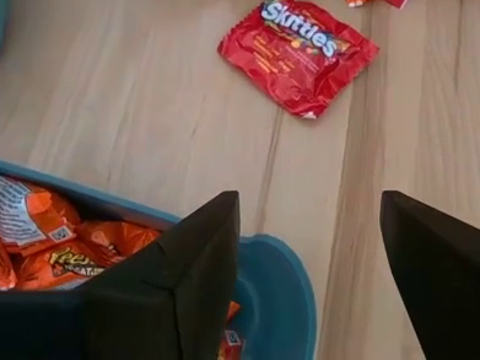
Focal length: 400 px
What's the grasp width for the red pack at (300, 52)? Approx. 81 mm
